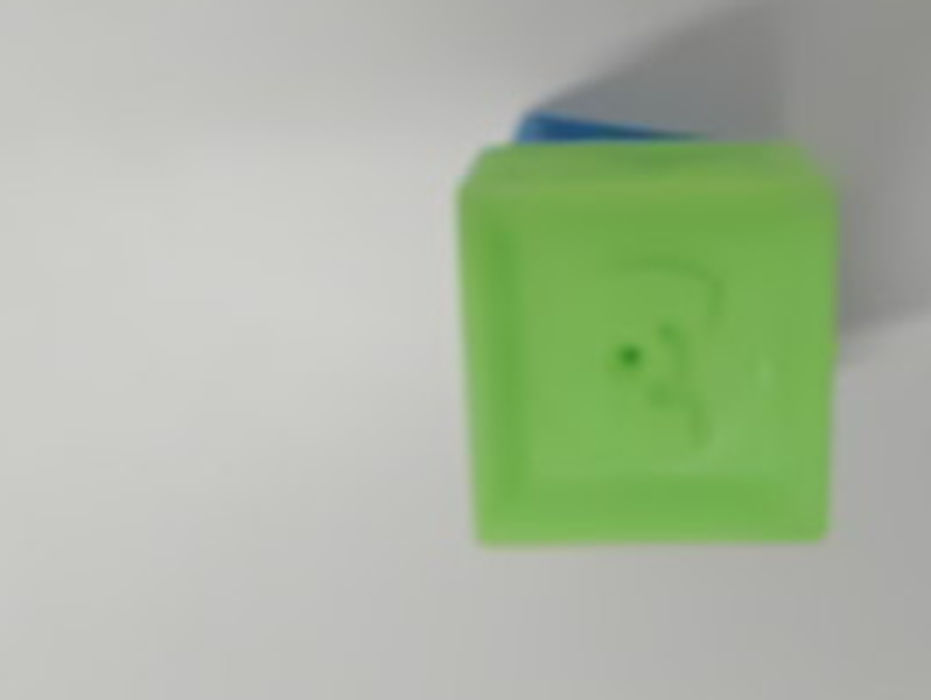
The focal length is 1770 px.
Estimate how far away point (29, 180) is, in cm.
35.8
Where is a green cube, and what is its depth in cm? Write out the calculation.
Location: (645, 281)
Endpoints: (467, 343), (834, 343)
Size in the image = 834 − 467 = 367 px
Real size ≈ 5.4 cm
Distance = focal length × real size ÷ size in the image = 1770 × 5.4 ÷ 367 = 26.0 cm
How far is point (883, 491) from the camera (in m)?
0.373
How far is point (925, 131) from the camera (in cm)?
35.1
